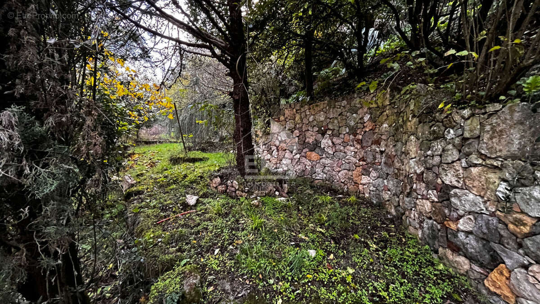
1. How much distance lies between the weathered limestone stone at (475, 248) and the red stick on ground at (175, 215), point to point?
250.2 centimeters.
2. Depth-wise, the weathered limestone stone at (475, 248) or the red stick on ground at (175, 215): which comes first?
The weathered limestone stone.
